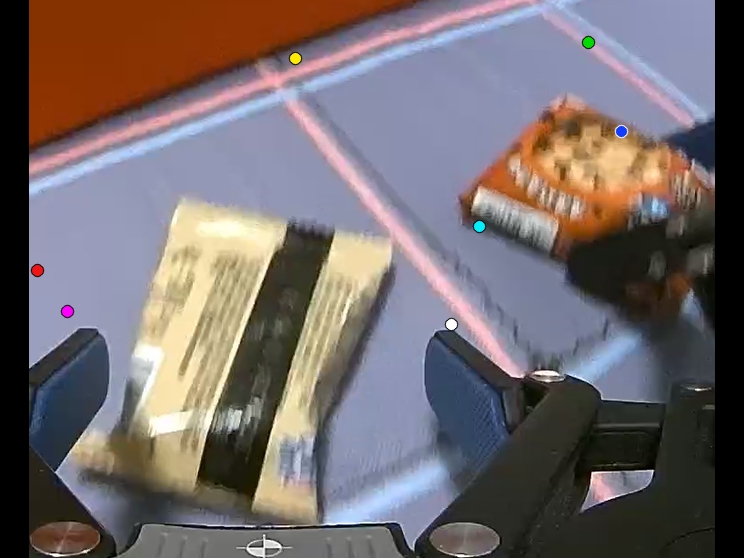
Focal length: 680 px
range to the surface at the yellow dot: 29 cm
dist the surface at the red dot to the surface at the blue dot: 21 cm
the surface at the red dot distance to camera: 21 cm
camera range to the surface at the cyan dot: 23 cm
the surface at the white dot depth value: 21 cm
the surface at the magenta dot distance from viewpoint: 20 cm
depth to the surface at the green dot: 31 cm
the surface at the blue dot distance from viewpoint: 23 cm
